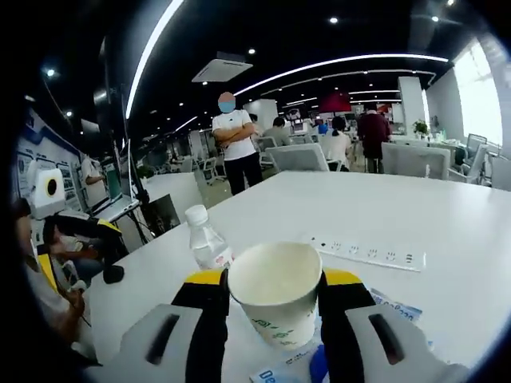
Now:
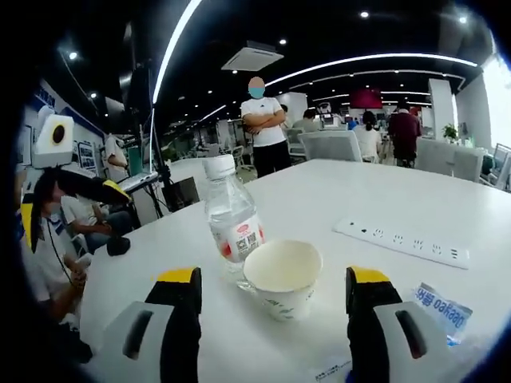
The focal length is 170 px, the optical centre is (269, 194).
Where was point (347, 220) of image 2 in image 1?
[309, 236]
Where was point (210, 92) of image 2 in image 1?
[181, 104]
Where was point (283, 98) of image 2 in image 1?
[252, 106]
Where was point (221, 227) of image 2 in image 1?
[203, 260]
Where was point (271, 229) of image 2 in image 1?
[244, 248]
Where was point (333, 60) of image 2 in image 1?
[301, 65]
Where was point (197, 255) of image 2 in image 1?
hidden
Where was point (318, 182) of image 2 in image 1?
[285, 198]
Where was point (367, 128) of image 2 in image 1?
[335, 134]
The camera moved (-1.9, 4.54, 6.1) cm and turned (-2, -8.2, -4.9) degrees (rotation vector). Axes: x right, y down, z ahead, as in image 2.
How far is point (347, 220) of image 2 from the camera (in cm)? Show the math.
Match in image 1: (309, 236)
Lens distortion: too large to triangulate
Depth by eye ≈ 34.1 cm
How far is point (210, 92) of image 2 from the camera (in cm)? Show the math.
Match in image 1: (181, 104)
Lens distortion: too large to triangulate
Depth by eye ≈ 433.2 cm
